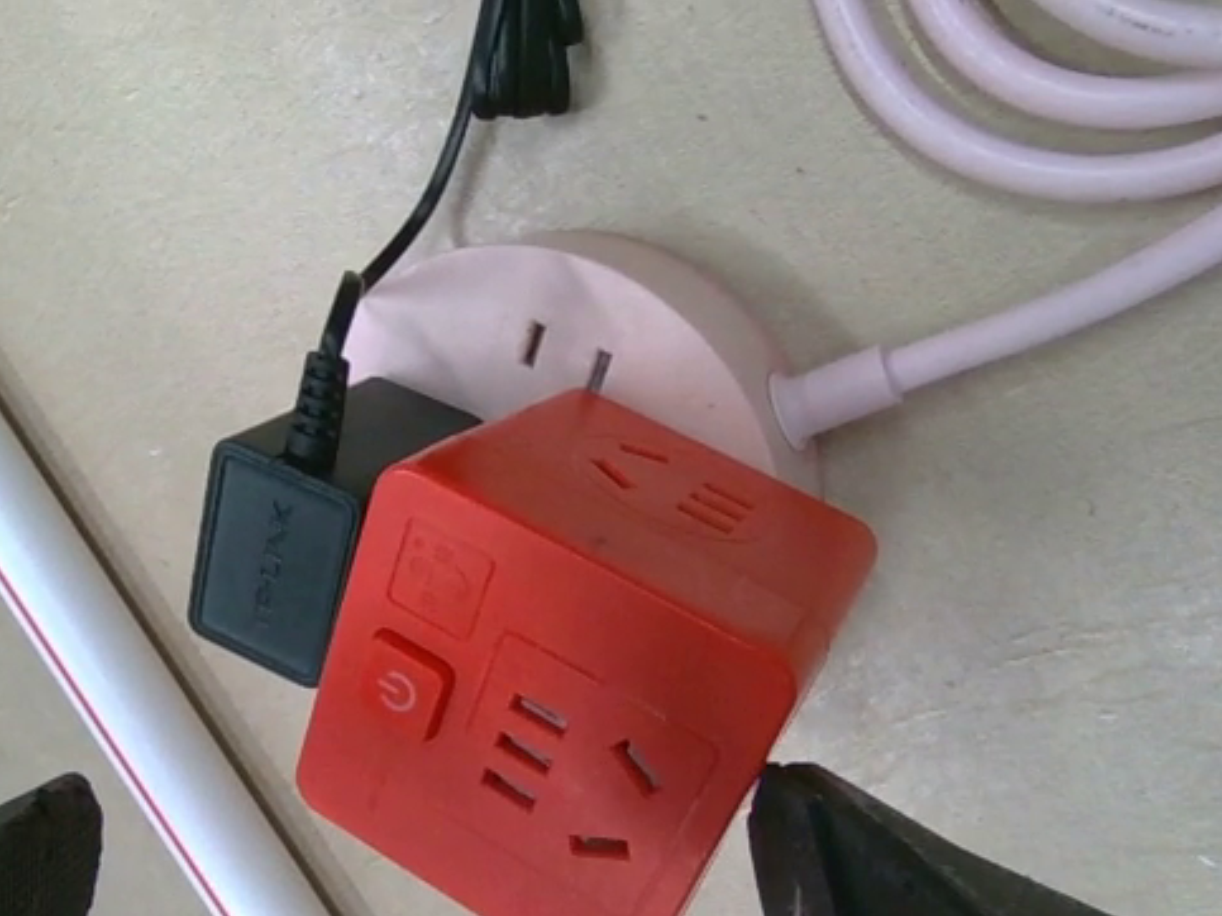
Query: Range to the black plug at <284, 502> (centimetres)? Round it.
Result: The black plug at <284, 502> sits about 16 cm away.
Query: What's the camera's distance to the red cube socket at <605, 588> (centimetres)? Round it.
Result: Around 13 cm.
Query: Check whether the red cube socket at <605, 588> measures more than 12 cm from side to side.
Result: no
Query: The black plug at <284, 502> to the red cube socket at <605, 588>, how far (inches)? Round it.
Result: Best guess: 2 in.
